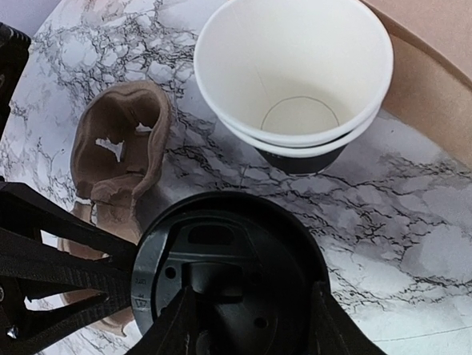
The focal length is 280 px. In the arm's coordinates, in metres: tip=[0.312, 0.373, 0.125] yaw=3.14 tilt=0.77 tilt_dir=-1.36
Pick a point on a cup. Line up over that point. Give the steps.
Cup: pixel (294, 56)
Where the gripper would land: (252, 300)
Error right in the image ≈ 0.022 m
Error up in the image ≈ 0.132 m
Image right, in the arm's axes = (cos(yaw), sin(yaw)) = (cos(3.14), sin(3.14)) = (-1.000, 0.002)
Image up, in the arm's axes = (-sin(yaw), cos(yaw)) = (-0.002, -1.000)
Move = error right × image right + error up × image up = 0.022 × (-1.000, 0.002) + 0.132 × (-0.002, -1.000) = (-0.022, -0.132) m
Target = tip + move = (0.312, 0.373) + (-0.022, -0.132) = (0.290, 0.241) m
Length of the move = √((-0.022)² + (-0.132)²) = 0.134 m
Lined up to begin with (within 0.02 m)? 0.134 ≥ 0.02, so no
